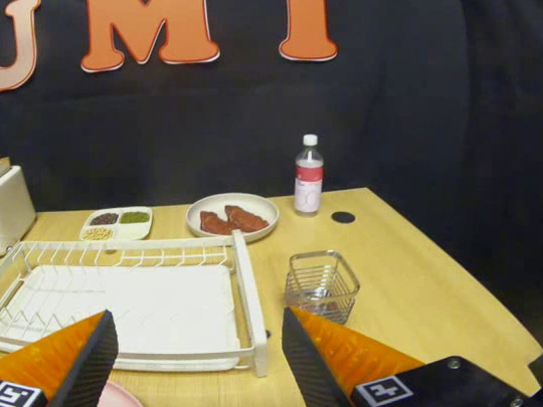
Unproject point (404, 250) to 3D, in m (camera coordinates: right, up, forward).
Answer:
(0.253, -0.102, 0.578)

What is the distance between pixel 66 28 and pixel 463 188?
1222 millimetres

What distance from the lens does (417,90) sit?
2.637 ft

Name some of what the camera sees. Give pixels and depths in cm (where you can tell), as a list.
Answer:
- pale wood-grain counter [428,289]: 45.6 cm
- small wire basket [322,283]
- white coated-wire dish rack [107,289]

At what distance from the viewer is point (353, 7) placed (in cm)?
69.9

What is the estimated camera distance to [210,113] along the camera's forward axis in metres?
0.76

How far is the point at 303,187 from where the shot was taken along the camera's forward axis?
2.294 feet

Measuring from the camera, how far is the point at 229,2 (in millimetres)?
642

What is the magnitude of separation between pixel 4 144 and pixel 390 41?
112.5cm

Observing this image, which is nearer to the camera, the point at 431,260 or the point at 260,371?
the point at 260,371

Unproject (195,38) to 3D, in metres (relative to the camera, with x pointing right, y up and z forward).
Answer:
(-0.159, 0.444, 0.667)

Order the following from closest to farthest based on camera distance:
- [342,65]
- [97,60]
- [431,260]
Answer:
[431,260], [97,60], [342,65]

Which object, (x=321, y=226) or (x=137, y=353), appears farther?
(x=321, y=226)

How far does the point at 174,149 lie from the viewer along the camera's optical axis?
0.79m

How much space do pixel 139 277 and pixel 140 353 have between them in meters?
0.21

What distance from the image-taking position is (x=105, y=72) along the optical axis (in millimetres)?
658

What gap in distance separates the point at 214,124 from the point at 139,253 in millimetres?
412

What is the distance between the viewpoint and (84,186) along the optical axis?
2.569 ft
